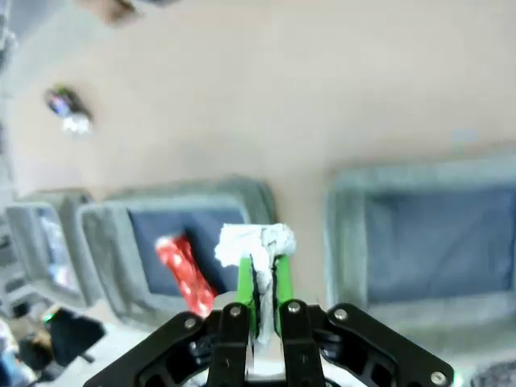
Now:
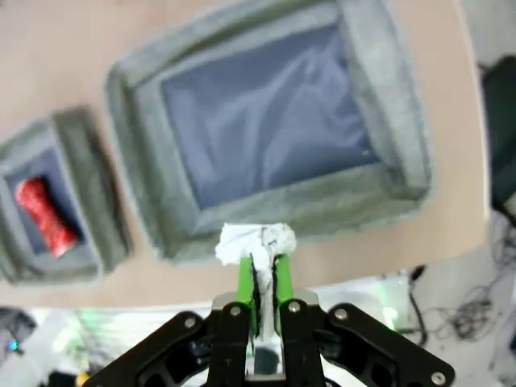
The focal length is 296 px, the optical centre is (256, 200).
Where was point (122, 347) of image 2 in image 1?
hidden
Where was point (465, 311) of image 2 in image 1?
[494, 371]
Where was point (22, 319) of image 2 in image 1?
hidden
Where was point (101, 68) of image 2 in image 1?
[290, 144]
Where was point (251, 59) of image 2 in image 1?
[453, 191]
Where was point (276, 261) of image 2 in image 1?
on the gripper
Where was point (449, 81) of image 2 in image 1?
out of view
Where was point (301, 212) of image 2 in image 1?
[448, 323]
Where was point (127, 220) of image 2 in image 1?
hidden
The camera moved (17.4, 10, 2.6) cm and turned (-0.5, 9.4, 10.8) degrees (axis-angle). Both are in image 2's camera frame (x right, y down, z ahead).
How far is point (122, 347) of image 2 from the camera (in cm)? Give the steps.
In image 1: hidden, so can't triangulate
Depth by eye ≈ 66.9 cm
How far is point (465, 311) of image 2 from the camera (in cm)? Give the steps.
In image 1: (494, 371)
Lens distortion: too large to triangulate
Depth by eye ≈ 127.0 cm
